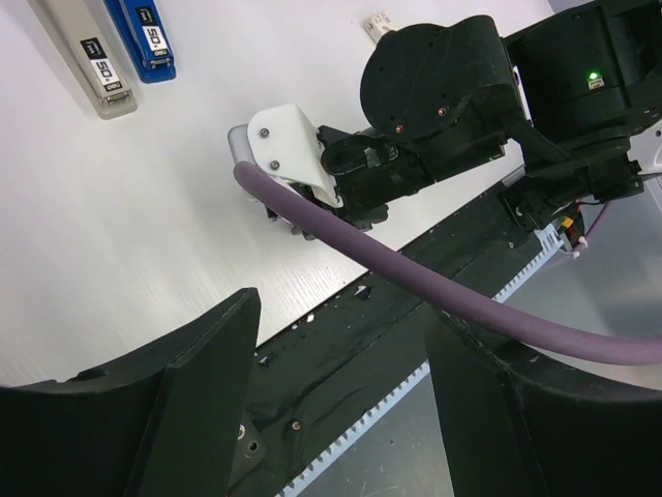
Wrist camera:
How far must I push the gripper forward so the fingertips line up with the grey stapler located at (96, 64)?
A: 11.4 centimeters
B: 22.7 centimeters
C: 16.1 centimeters
B: 22.7 centimeters
Is the grey stapler located at (96, 64) left or right of the gripper, and by how much?
A: left 19.0 centimeters
B: right 19.0 centimeters
A: left 19.0 centimeters
